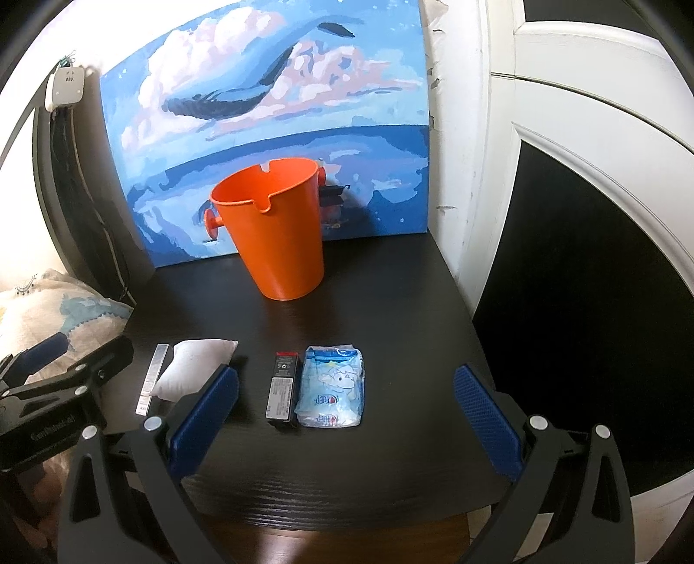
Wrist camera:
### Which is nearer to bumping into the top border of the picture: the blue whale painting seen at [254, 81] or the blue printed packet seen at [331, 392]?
The blue whale painting.

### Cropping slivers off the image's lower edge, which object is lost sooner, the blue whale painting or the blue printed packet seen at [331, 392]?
The blue printed packet.

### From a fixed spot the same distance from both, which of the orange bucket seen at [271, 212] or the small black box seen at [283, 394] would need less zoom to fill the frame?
The orange bucket.

